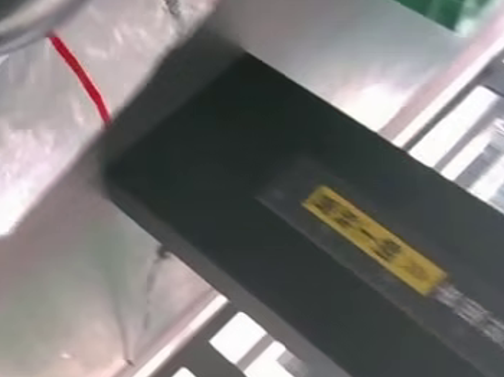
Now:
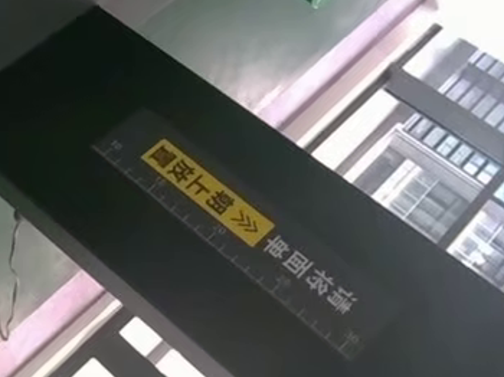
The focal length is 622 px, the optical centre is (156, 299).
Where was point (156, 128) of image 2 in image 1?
[316, 176]
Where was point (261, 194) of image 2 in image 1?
[429, 241]
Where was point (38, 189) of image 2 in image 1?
[205, 239]
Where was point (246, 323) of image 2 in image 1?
[424, 373]
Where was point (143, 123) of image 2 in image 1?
[303, 171]
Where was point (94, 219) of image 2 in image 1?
[262, 269]
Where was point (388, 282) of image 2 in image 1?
out of view
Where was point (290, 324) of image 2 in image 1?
[469, 375]
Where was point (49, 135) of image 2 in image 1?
[211, 185]
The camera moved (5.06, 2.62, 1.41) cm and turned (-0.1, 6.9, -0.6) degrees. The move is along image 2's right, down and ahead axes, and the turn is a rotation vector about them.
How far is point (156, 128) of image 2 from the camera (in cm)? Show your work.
Match in image 1: (316, 176)
Lens distortion: small
Without the rotation = (316, 176) rotated by (0.1, -6.9, 0.6) degrees = (239, 179)
Shift in x = 239 - 156 = 83 px
Pixels from centre = 239 - 156 = 83 px
Depth = (focal length * move right - pixels from centre * move ahead) / shift = (622 * 5.06 - 83 * 1.41) / 83 = (3147.32 - 117.03) / 83 = 3030.29 / 83 = 36.5 cm
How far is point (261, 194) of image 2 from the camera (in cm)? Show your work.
Match in image 1: (429, 241)
Lens distortion: small
Without the rotation = (429, 241) rotated by (0.1, -6.9, 0.6) degrees = (344, 245)
Shift in x = 344 - 261 = 83 px
Pixels from centre = 344 - 156 = 188 px
Depth = (focal length * move right - pixels from centre * move ahead) / shift = (622 * 5.06 - 188 * 1.41) / 83 = (3147.32 - 265.08) / 83 = 2882.24 / 83 = 34.7 cm
